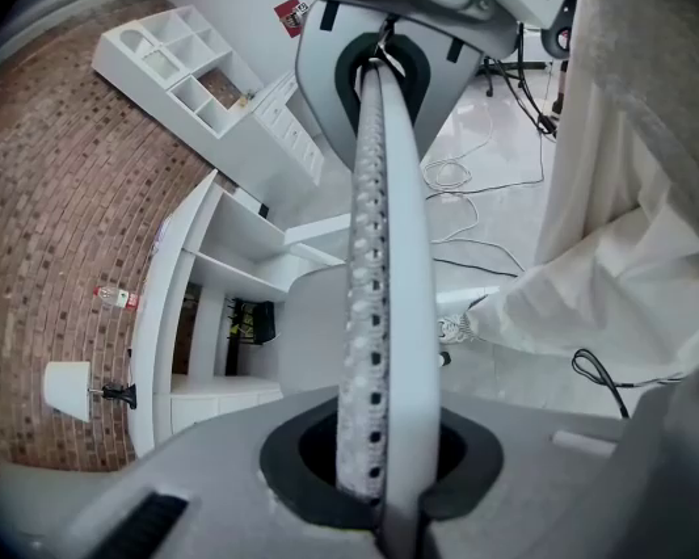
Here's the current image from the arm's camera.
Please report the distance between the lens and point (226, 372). About 123.6 centimetres.
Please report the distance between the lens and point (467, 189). About 90.5 centimetres.
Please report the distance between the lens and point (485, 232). About 79.2 centimetres.
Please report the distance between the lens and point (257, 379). About 111.9 centimetres.
